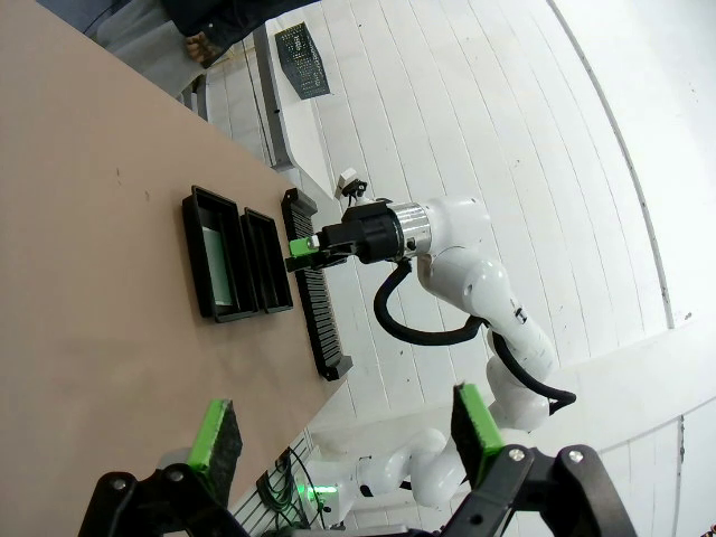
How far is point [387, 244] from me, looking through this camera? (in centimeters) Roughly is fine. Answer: 58 cm
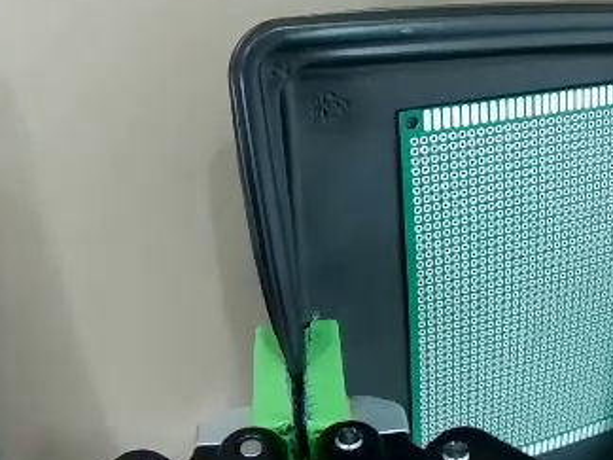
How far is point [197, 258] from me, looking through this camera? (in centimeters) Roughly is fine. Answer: 17 cm
